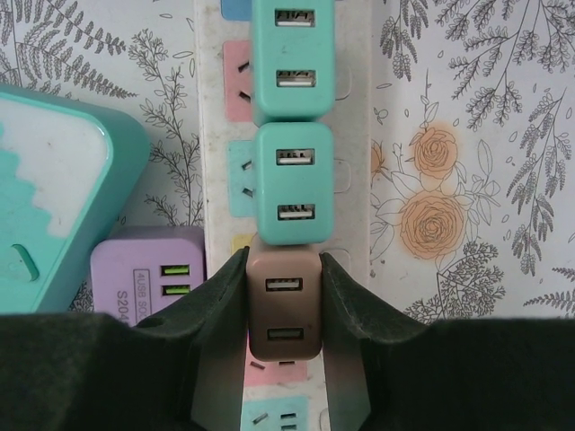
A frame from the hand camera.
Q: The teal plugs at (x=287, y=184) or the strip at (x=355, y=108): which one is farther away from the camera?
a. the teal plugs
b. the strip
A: b. the strip
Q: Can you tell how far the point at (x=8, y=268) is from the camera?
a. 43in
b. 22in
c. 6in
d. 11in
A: c. 6in
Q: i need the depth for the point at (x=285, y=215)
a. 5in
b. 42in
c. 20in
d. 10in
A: a. 5in
